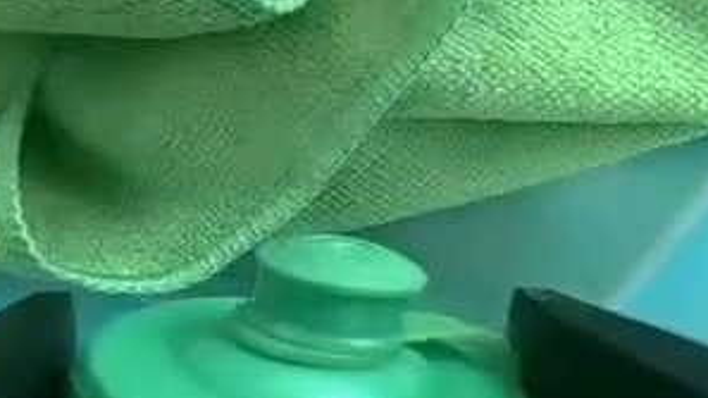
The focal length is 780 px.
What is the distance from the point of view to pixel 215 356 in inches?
3.23

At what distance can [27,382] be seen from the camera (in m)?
0.071

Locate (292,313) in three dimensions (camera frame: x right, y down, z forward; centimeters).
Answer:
(-0.7, 1.2, 8.4)

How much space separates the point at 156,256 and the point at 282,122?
0.109ft

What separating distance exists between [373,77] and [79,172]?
6.0cm

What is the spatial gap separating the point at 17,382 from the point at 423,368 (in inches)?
1.74

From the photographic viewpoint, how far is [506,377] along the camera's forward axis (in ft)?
0.312

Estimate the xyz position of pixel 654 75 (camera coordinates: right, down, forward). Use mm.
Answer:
(48, -20, 138)

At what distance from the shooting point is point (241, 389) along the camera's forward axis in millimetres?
79

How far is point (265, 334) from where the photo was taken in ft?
0.275

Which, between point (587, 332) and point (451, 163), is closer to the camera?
point (587, 332)

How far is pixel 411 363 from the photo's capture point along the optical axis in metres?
0.089

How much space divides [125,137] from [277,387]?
0.077m

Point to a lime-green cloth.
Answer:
(222, 53)

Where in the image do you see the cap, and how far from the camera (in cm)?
(337, 296), 8.3 cm

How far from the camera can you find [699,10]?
140mm

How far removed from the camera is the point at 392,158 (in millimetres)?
147
